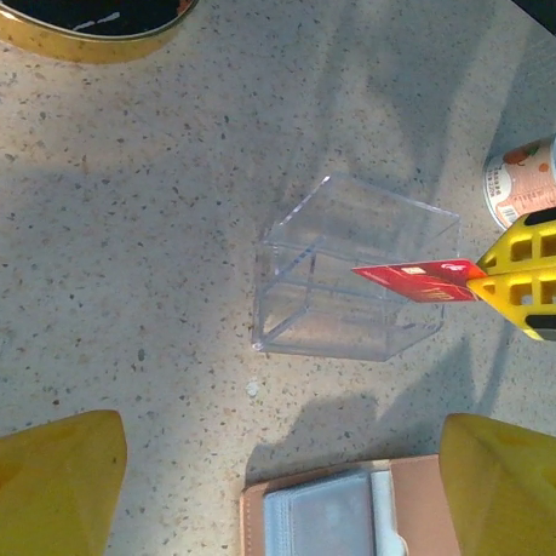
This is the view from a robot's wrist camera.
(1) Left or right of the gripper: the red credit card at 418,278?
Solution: Right
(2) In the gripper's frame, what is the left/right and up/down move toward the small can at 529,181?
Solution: Right 20.3 centimetres, down 4.1 centimetres
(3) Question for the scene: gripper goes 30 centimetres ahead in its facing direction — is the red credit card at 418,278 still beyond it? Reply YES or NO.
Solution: NO
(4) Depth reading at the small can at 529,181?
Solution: Approx. 38.6 centimetres
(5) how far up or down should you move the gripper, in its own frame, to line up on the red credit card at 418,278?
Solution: Down 3.0 centimetres
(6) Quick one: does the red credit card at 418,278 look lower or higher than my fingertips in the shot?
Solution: Higher
